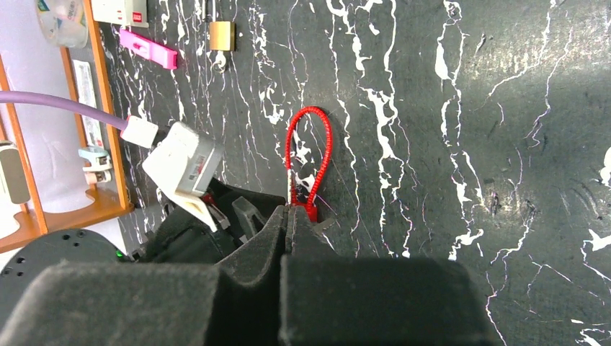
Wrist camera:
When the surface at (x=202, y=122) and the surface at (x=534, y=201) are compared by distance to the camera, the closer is the surface at (x=534, y=201).
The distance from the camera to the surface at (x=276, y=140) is 36 cm.
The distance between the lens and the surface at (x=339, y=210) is 33 cm.
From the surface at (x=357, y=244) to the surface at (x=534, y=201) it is 16 cm.
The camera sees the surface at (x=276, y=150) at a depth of 36 cm.
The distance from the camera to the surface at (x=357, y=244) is 32 cm.
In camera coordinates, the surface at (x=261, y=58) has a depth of 34 cm.
